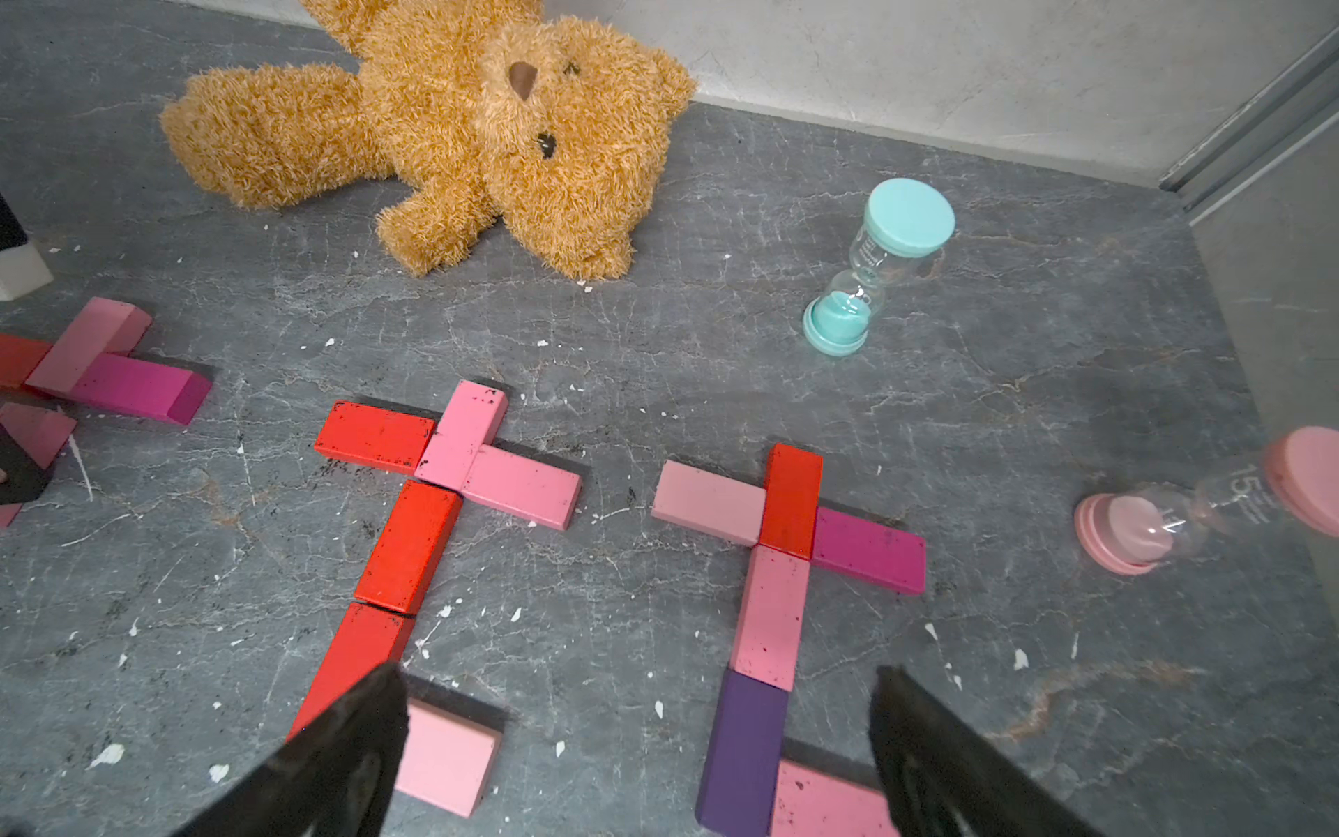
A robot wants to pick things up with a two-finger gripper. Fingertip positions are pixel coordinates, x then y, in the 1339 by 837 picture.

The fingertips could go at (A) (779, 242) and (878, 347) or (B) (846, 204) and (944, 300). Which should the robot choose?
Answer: B

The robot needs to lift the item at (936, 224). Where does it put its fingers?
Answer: [[831, 225], [935, 287]]

